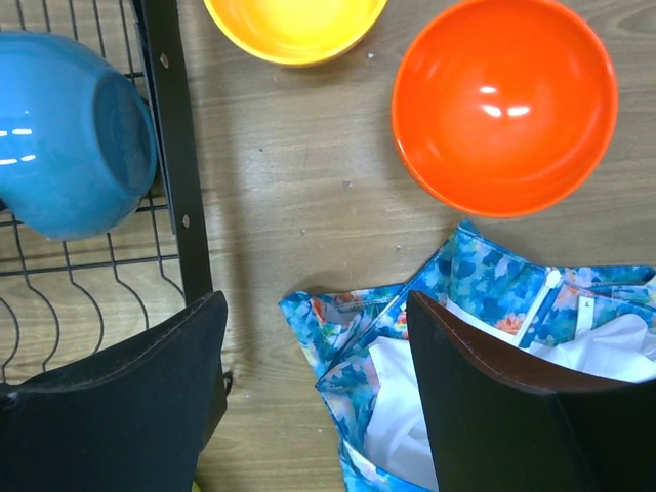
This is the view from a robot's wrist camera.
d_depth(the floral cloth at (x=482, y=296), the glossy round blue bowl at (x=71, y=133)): 5.6 cm.
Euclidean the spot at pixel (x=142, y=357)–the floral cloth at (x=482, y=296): 21.2 cm.
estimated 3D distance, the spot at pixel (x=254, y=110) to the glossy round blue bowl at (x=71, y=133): 12.7 cm.
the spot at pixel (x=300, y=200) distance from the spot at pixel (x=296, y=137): 4.5 cm.
